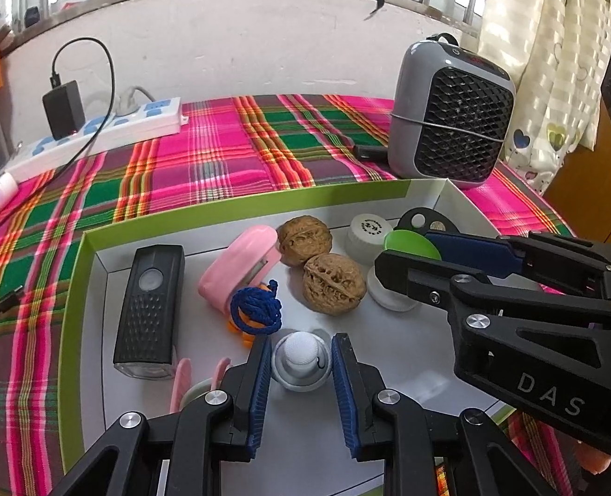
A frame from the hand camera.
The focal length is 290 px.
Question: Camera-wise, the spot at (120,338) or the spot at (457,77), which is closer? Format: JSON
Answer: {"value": "spot at (120,338)"}

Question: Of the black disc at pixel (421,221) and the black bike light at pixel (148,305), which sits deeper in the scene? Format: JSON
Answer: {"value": "black disc"}

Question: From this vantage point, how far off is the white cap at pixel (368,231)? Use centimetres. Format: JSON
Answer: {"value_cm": 16.0}

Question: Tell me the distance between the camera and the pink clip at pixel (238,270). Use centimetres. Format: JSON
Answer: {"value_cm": 12.7}

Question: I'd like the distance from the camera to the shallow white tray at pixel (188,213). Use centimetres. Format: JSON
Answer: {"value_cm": 13.8}

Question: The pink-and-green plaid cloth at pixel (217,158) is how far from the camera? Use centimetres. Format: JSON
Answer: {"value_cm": 24.2}

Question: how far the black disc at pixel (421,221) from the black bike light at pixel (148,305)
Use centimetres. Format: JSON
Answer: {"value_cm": 15.8}

